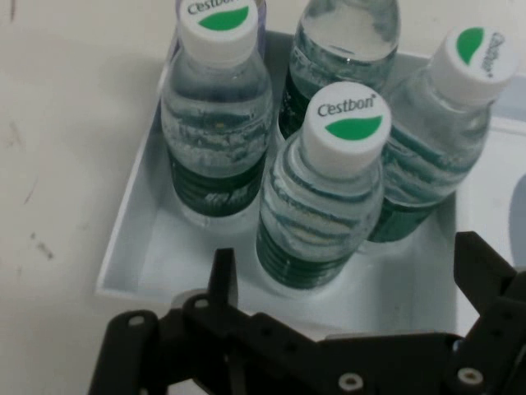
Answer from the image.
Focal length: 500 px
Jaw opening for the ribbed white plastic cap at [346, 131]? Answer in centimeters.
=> Roughly 3.0 cm.
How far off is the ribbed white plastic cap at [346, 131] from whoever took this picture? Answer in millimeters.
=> Maybe 180 mm.
